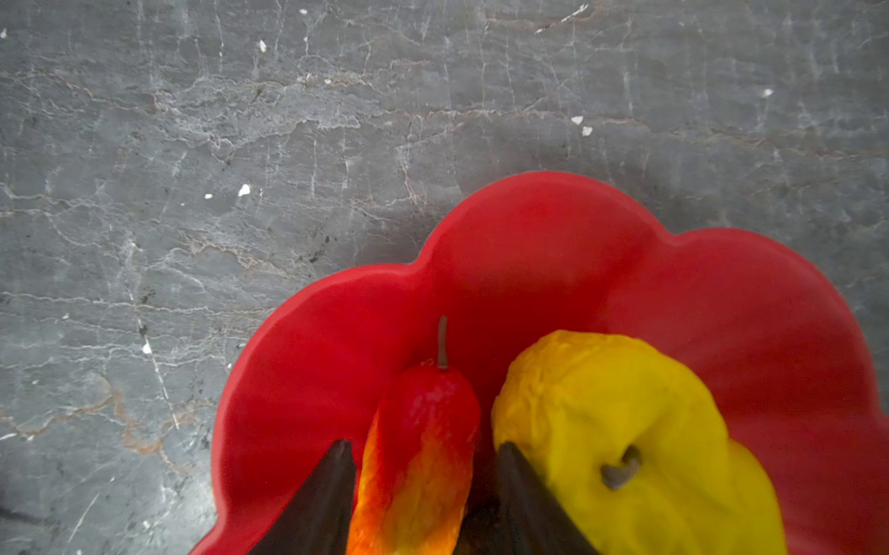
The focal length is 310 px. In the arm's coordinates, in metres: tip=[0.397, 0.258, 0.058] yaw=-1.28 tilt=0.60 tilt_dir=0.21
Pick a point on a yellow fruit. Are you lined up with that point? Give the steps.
Yellow fruit: pixel (594, 394)
Where the gripper would land if lowered vertically: (426, 443)
Error right in the picture ≈ 0.046 m
Error up in the picture ≈ 0.018 m
Picture right, in the arm's axes = (cos(yaw), sin(yaw)) = (cos(-1.28), sin(-1.28)) = (0.287, -0.958)
Picture up, in the arm's axes = (-sin(yaw), cos(yaw)) = (0.958, 0.287)
Move = error right · picture right + error up · picture up = 0.046 · (0.287, -0.958) + 0.018 · (0.958, 0.287) = (0.030, -0.039) m
Target = tip + move = (0.397, 0.258) + (0.030, -0.039) = (0.427, 0.219) m
Length of the move = √(0.030² + (-0.039)²) = 0.049 m
Lined up (within 0.02 m)? 0.049 ≥ 0.02, so no
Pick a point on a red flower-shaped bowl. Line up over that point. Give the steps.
Red flower-shaped bowl: pixel (547, 255)
Where the gripper would land if lowered vertically: (426, 443)
Error right in the picture ≈ 0.047 m
Error up in the picture ≈ 0.059 m
Picture right, in the arm's axes = (cos(yaw), sin(yaw)) = (cos(-1.28), sin(-1.28)) = (0.287, -0.958)
Picture up, in the arm's axes = (-sin(yaw), cos(yaw)) = (0.958, 0.287)
Move = error right · picture right + error up · picture up = 0.047 · (0.287, -0.958) + 0.059 · (0.958, 0.287) = (0.070, -0.028) m
Target = tip + move = (0.397, 0.258) + (0.070, -0.028) = (0.467, 0.230) m
Length of the move = √(0.070² + (-0.028)²) = 0.075 m
Lined up to begin with (within 0.02 m)? 0.075 ≥ 0.02, so no
